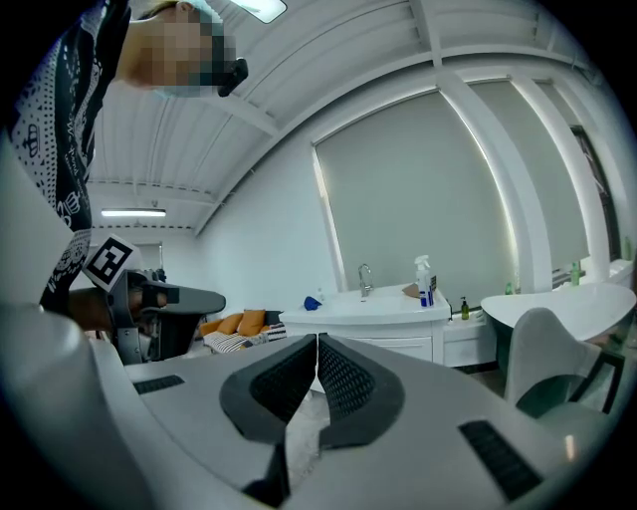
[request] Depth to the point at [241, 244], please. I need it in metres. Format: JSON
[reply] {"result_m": 2.24}
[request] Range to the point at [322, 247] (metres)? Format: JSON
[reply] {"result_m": 1.40}
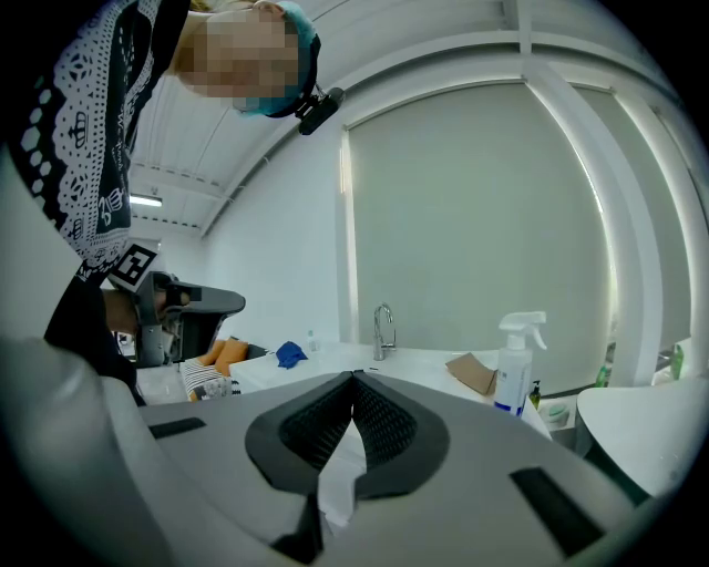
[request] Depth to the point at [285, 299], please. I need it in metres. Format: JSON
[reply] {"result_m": 1.19}
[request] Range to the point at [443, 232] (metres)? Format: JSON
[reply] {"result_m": 0.79}
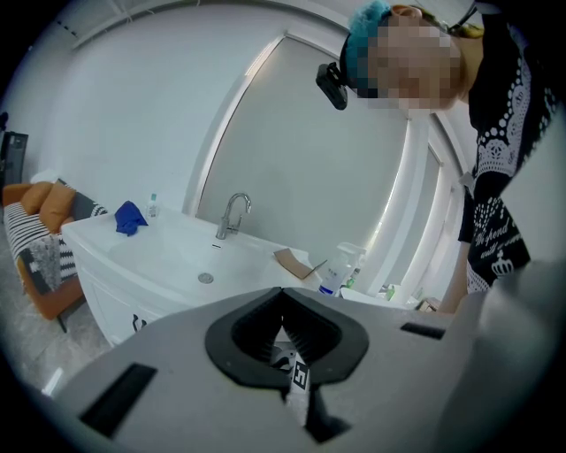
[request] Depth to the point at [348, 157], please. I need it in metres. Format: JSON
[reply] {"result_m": 0.94}
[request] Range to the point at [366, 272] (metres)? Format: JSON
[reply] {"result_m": 1.16}
